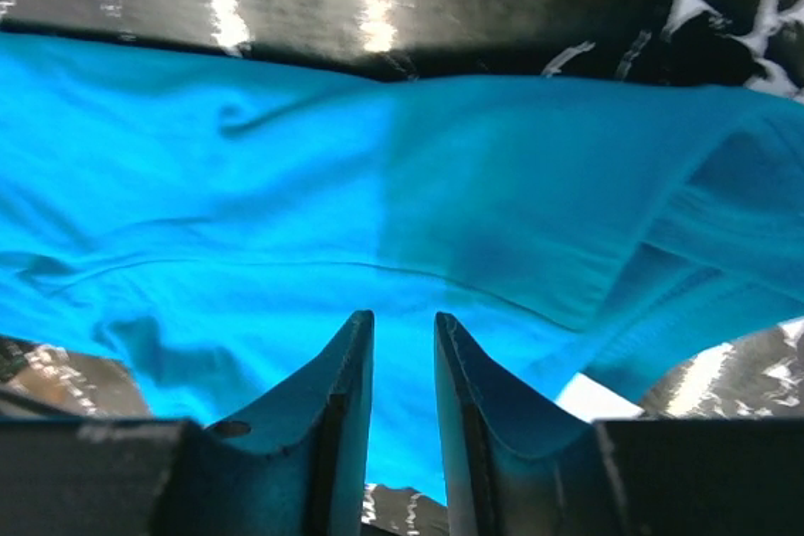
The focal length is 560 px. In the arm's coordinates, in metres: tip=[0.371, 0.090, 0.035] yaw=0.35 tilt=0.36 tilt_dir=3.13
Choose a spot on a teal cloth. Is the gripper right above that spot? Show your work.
Teal cloth: pixel (177, 216)
Going straight down, the gripper lands at: (425, 272)
Offset right in the image ≈ -0.086 m
Offset up in the image ≈ 0.000 m
Image right, in the arm's axes = (cos(yaw), sin(yaw)) = (cos(0.35), sin(0.35)) = (0.939, 0.343)
Image up, in the arm's axes = (-sin(yaw), cos(yaw)) = (-0.343, 0.939)
Move = offset right * image right + offset up * image up = -0.086 * (0.939, 0.343) + 0.000 * (-0.343, 0.939) = (-0.081, -0.029) m
New position = tip + move = (0.371, 0.090) + (-0.081, -0.029) = (0.290, 0.061) m
Distance to move = sqrt((-0.081)^2 + (-0.029)^2) = 0.086 m
Lined up (within 0.02 m)? 0.086 >= 0.02, so no
